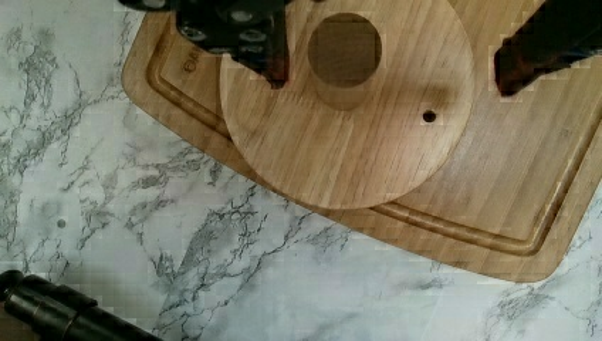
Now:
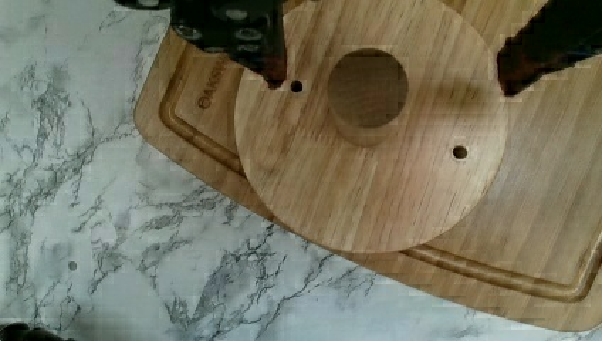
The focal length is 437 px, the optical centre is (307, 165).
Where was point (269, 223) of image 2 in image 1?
[251, 183]
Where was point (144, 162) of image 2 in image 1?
[130, 124]
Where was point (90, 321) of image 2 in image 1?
[78, 276]
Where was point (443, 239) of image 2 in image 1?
[411, 197]
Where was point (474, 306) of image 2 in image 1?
[439, 259]
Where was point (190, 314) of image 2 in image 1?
[176, 269]
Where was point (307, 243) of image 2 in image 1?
[287, 202]
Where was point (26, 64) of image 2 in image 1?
[12, 26]
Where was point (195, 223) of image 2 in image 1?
[180, 183]
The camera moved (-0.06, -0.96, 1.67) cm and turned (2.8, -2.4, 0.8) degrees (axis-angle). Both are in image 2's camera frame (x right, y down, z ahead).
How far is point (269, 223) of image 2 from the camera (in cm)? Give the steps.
Match in image 1: (251, 183)
Lens distortion: small
Corrected for the turn = (251, 183) rotated by (-2.8, 2.4, -0.8) degrees = (270, 205)
Parallax in y = 205 − 223 = -18 px
Pixels from centre = 205 − 165 = 40 px
Depth = (focal length × move down − pixels from centre × move ahead) / parallax = (437 × (-0.96) − 40 × 1.67) / (-18) = (-419.52 − 66.8) / (-18) = -486.32 / (-18) = 27.0 cm
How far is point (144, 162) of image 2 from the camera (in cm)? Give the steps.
Match in image 1: (130, 124)
Lens distortion: small
Corrected for the turn = (130, 124) rotated by (-2.8, 2.4, -0.8) degrees = (151, 148)
Parallax in y = 148 − 162 = -14 px
Pixels from centre = 148 − 165 = -17 px
Depth = (focal length × move down − pixels from centre × move ahead) / parallax = (437 × (-0.96) − (-17) × 1.67) / (-14) = (-419.52 − (-28.39)) / (-14) = -391.13 / (-14) = 27.9 cm
